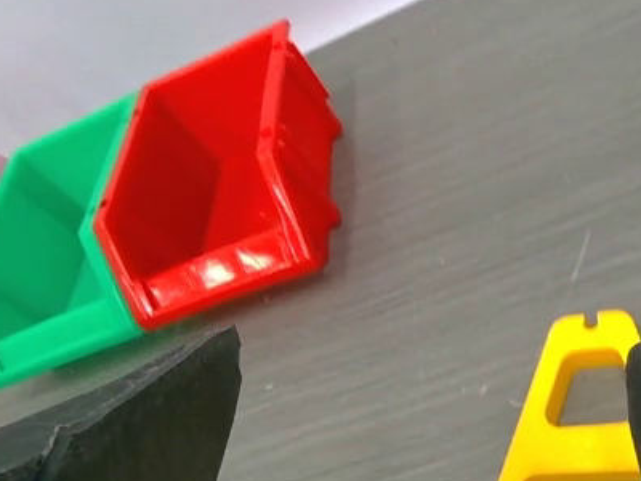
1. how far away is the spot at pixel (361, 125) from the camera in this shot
49.4 centimetres
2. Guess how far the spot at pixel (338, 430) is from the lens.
33.6 centimetres
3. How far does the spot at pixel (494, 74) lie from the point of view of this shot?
45.0 centimetres
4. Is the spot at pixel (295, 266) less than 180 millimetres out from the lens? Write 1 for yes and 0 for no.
0
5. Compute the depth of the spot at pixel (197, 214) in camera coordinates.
50.5 centimetres
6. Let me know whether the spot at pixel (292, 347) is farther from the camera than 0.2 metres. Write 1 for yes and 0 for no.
1
